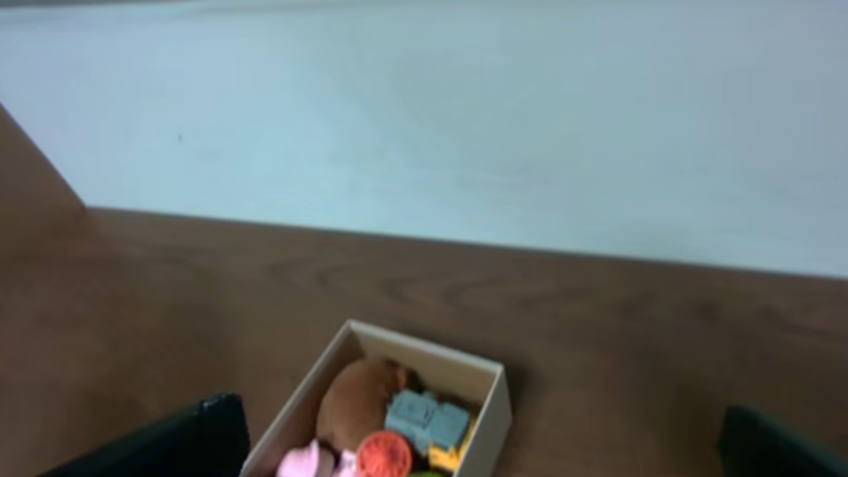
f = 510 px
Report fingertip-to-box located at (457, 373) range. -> 44.7 cm
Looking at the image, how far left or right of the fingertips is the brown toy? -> Left by 11.4 cm
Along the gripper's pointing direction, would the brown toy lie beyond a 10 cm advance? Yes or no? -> Yes
